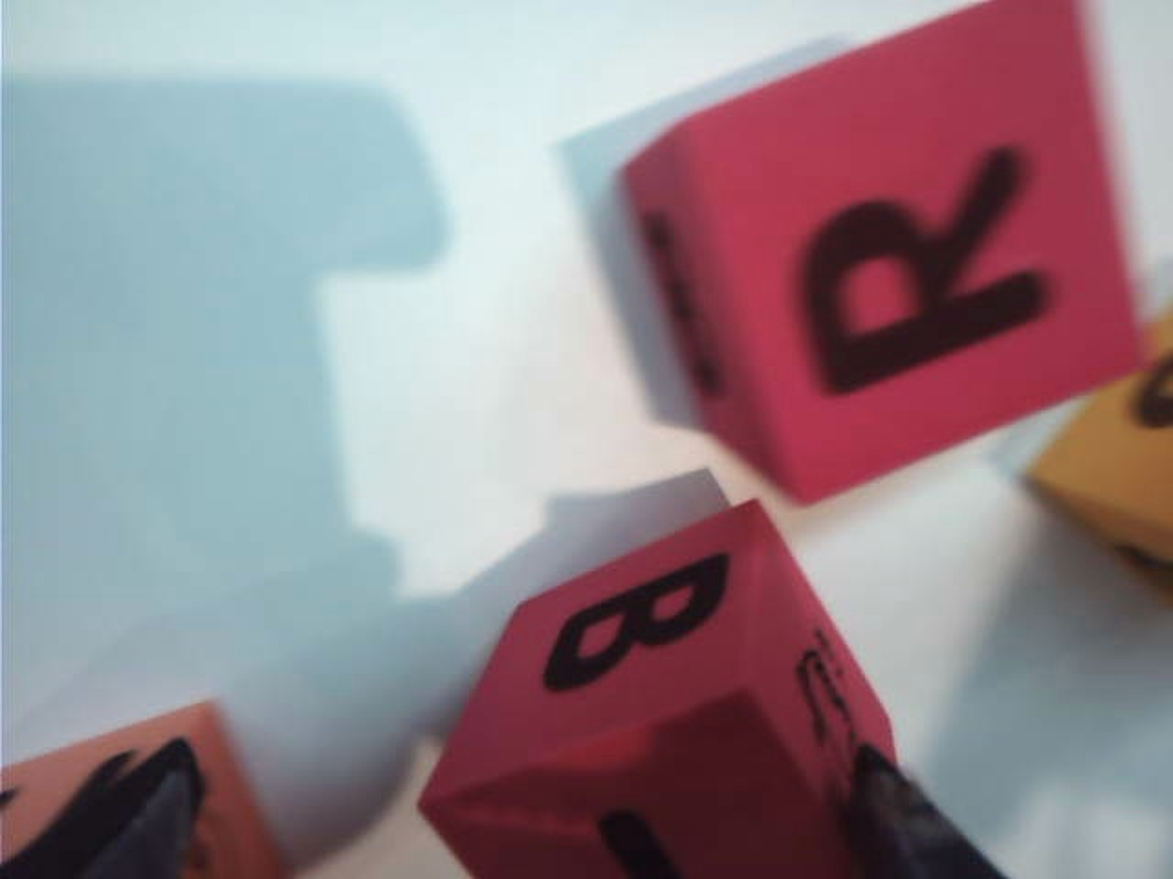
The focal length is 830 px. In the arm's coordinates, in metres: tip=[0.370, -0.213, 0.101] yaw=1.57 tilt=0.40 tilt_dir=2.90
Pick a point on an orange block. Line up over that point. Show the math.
Orange block: pixel (1106, 467)
Where the gripper would land: (520, 744)
Offset right in the picture ≈ 0.102 m
Offset up in the picture ≈ 0.029 m
Picture right, in the arm's axes = (cos(yaw), sin(yaw)) = (cos(1.57), sin(1.57)) = (0.001, 1.000)
Picture up, in the arm's axes = (-sin(yaw), cos(yaw)) = (-1.000, 0.001)
Move = offset right · picture right + offset up · picture up = 0.102 · (0.001, 1.000) + 0.029 · (-1.000, 0.001) = (-0.029, 0.102) m
Goal = tip + move = (0.370, -0.213) + (-0.029, 0.102) = (0.341, -0.111) m
Length of the move = √((-0.029)² + 0.102²) = 0.106 m
Already lined up (within 0.02 m)? 0.106 ≥ 0.02, so no
